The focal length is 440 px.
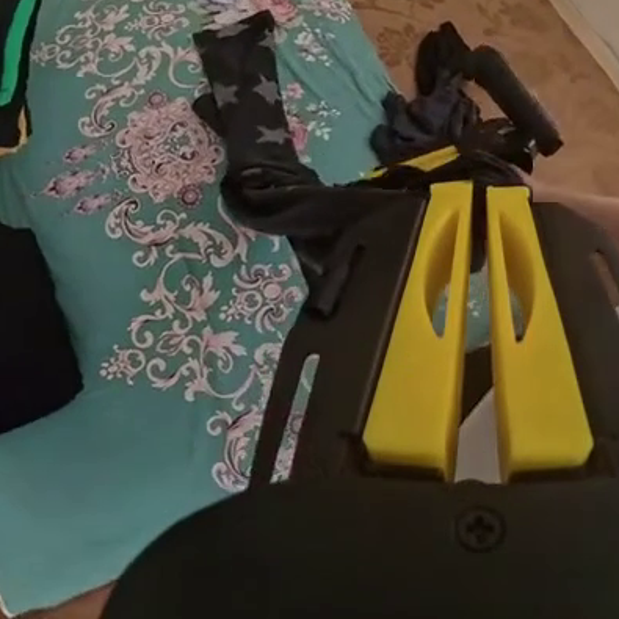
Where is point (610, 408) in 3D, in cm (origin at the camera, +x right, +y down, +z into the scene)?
(4.6, 1.9, 6.1)

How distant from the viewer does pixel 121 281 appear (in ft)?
2.08

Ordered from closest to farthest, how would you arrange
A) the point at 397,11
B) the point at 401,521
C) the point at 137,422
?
the point at 401,521 → the point at 137,422 → the point at 397,11

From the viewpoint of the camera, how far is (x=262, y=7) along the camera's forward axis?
30.75 inches

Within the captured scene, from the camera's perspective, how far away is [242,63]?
71.3cm

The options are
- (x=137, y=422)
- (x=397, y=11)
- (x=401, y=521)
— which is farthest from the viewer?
(x=397, y=11)

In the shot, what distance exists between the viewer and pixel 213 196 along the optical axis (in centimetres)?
67.9

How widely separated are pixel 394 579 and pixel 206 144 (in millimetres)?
727

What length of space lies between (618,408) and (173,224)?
667 millimetres

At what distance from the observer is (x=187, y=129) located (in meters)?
0.70

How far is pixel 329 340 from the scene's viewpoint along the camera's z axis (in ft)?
0.28

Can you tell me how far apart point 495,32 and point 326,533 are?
1.24 meters

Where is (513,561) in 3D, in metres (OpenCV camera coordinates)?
(0.021, 0.033, 0.048)

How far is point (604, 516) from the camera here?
0.05 meters

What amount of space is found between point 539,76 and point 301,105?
0.68 m

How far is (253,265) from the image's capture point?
2.183 ft

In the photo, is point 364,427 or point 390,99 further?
point 390,99

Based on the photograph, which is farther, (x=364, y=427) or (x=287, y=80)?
(x=287, y=80)

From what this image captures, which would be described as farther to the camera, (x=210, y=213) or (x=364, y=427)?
(x=210, y=213)

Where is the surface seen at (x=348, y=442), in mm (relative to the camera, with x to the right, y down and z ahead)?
(5, 22, 73)

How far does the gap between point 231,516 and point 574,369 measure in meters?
0.06

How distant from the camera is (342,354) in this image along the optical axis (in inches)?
3.28

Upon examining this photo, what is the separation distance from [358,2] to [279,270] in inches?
26.10
